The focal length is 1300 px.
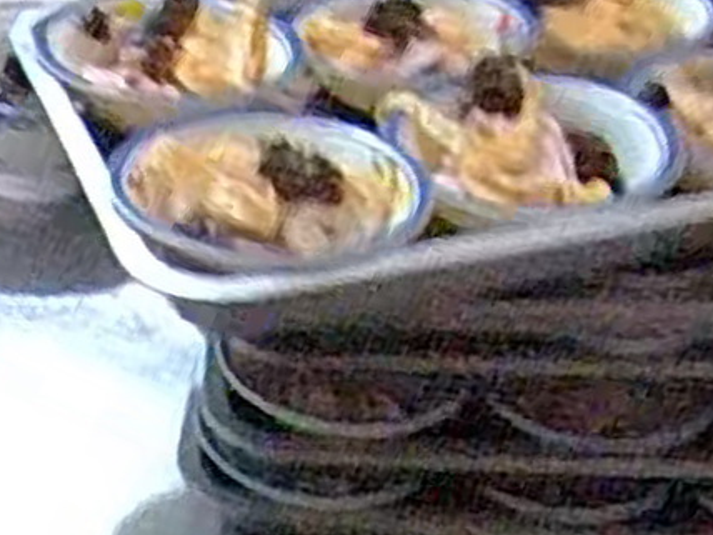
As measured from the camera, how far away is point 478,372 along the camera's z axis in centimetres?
60.2

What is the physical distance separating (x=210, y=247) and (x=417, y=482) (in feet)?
0.647

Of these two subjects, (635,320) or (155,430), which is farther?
(155,430)

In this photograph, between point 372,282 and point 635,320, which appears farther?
point 635,320

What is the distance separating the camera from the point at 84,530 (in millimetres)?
721

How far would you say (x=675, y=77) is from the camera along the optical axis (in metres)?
0.648

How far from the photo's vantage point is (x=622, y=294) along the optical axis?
0.571 metres

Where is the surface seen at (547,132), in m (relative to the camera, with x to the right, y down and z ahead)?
(0.084, -0.060, 0.577)

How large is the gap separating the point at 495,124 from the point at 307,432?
0.168 m

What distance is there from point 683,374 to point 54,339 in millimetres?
378

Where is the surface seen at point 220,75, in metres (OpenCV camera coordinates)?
(-0.066, -0.094, 0.634)

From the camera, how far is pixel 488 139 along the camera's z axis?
581mm

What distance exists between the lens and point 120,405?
75.6cm

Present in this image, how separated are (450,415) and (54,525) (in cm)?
25.2

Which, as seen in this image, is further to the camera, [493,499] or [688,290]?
[493,499]

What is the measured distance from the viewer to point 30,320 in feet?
2.607

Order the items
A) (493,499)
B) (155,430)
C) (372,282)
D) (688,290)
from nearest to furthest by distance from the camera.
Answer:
(372,282), (688,290), (493,499), (155,430)

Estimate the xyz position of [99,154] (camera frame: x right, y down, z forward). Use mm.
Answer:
(-103, -45, 519)

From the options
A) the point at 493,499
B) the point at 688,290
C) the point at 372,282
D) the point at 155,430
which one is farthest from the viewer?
the point at 155,430

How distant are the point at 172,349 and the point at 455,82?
0.847 ft

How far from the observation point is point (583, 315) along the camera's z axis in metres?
0.580

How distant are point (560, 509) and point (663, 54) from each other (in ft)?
0.779

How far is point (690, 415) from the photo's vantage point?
2.021 ft
